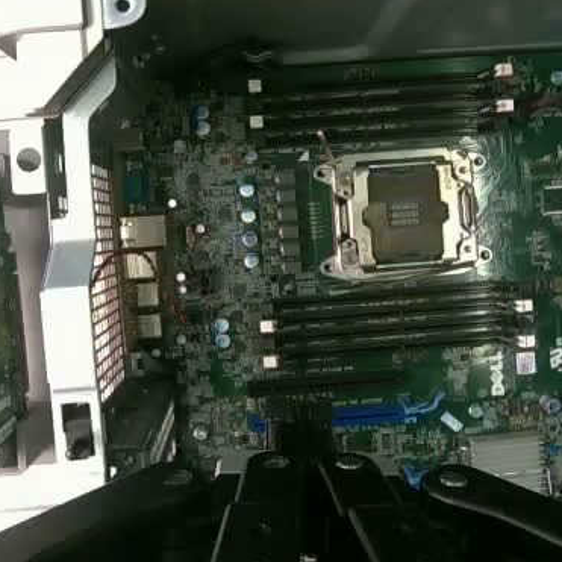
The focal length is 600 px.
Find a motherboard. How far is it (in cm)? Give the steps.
Position in the image: (402, 252)
Endpoints: (369, 64), (388, 458)
Apparent span = √((388 - 369)² + (458 - 64)²) = 394 px
Actual span ≈ 23.6 cm
Distance from the camera = focal length × actual span / apparent span = 600 × 23.6 / 394 = 35.9 cm
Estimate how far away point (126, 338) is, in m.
0.322
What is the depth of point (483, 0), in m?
0.273
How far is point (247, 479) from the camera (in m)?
0.101
